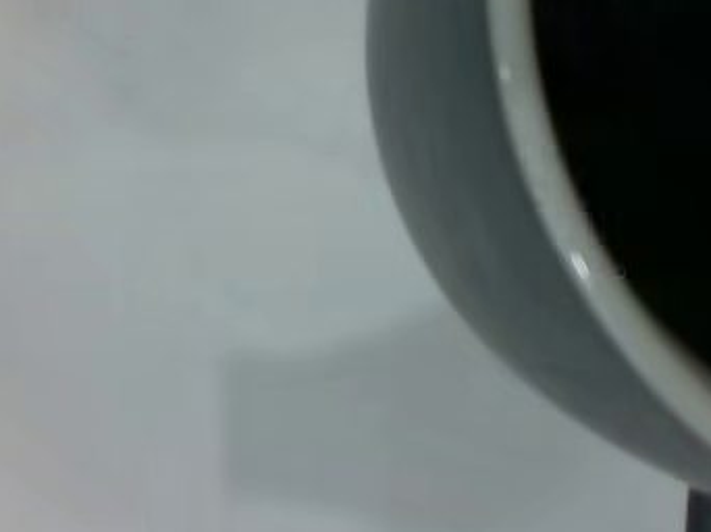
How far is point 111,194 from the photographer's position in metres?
0.20

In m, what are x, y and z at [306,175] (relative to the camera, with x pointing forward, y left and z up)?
(0.198, 0.008, 0.014)

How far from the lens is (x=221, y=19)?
0.19 metres

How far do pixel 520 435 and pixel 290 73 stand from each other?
69 millimetres

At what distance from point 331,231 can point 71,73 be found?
47 mm

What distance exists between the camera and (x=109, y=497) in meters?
0.21

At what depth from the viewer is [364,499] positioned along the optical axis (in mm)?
208

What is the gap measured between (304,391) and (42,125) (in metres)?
0.06

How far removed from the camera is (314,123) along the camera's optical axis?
19.6 centimetres

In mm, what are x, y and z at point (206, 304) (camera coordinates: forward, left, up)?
(202, 24, -6)

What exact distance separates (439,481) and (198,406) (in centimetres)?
4.1

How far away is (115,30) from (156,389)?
0.06m

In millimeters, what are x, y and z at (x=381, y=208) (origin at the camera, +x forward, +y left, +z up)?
(198, -4, 9)

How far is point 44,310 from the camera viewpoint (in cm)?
20.2

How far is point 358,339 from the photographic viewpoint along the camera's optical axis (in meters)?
0.20

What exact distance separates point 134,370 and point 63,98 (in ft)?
0.15

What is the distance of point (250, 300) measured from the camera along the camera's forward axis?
0.20 m

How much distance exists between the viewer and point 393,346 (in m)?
0.20
